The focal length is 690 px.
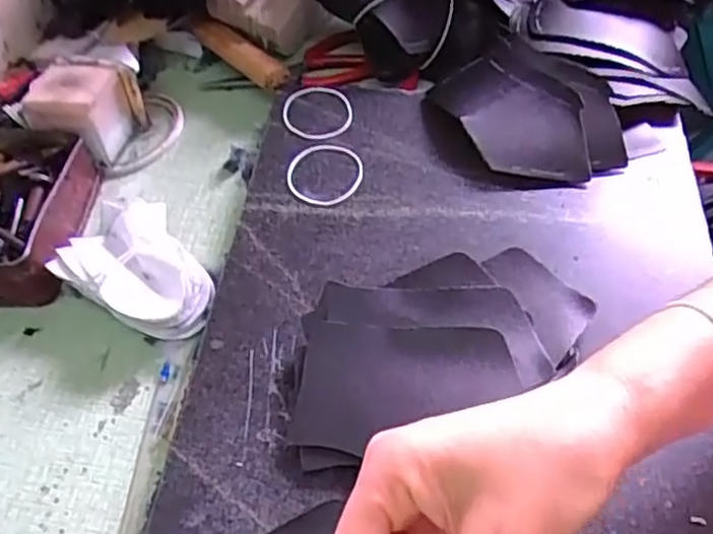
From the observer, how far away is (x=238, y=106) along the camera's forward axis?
1.911 ft

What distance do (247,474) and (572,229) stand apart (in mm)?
249

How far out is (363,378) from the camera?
0.361 m

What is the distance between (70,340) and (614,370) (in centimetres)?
33.7

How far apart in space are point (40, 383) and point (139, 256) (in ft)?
0.320

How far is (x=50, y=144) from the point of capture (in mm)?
516

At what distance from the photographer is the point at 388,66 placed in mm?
569

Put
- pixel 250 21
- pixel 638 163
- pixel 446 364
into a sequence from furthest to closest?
pixel 250 21 → pixel 638 163 → pixel 446 364

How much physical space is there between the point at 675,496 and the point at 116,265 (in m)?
0.343

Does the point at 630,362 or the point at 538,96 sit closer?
the point at 630,362

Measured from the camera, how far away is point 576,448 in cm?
22.8

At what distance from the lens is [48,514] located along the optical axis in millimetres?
372

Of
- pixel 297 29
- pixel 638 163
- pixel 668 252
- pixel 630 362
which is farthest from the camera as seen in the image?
pixel 297 29

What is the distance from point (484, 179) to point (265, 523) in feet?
0.865

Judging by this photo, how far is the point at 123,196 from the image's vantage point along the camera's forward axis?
1.722 ft

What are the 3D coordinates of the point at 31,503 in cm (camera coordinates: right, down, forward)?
(-17.6, 12.8, 37.7)

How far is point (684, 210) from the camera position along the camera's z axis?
44.6 centimetres

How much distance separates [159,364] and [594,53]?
1.264 feet

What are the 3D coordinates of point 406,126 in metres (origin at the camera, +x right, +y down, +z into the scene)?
(0.038, -0.105, 0.518)

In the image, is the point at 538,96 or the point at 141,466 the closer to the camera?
the point at 141,466

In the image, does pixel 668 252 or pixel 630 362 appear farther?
pixel 668 252

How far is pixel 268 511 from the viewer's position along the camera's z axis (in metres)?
0.338

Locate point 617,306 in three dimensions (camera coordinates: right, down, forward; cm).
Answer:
(15.2, 2.3, 40.5)
